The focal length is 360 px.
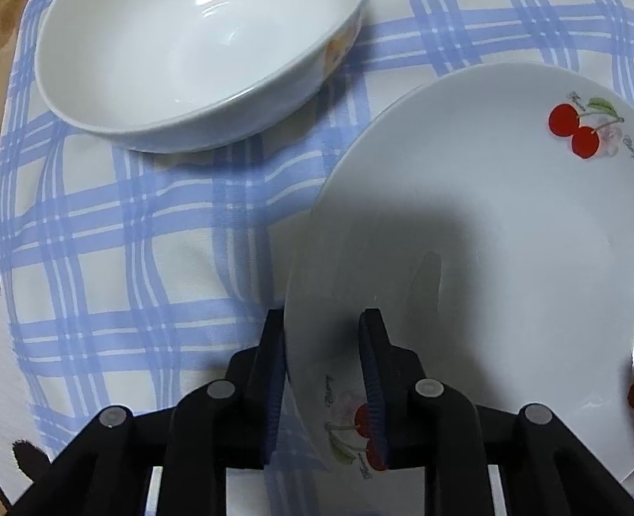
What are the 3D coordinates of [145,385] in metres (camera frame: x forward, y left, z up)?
(0.144, 0.077, -0.059)

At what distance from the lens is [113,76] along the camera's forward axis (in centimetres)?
12.5

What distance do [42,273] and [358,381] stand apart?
157mm

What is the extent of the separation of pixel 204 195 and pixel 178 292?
4.0cm

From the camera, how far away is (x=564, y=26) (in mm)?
114

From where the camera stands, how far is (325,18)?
0.126m

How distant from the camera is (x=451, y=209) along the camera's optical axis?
12.8 centimetres

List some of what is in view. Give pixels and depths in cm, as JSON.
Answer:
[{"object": "white bowl", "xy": [206, 16], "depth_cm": 13.9}, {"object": "cherry plate", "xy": [505, 221], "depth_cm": 12.7}]

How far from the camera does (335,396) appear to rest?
12.0 cm

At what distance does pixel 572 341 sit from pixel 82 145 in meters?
0.237

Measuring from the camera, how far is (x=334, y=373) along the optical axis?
0.121 meters

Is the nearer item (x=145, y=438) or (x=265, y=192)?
(x=145, y=438)

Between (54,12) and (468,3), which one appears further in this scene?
(468,3)

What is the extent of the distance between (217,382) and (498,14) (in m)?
0.180

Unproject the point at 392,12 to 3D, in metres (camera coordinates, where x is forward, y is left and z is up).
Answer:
(0.134, -0.034, 0.110)

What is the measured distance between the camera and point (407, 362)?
9.2 centimetres

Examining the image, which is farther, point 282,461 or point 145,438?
point 282,461

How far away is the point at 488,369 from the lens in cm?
12.9
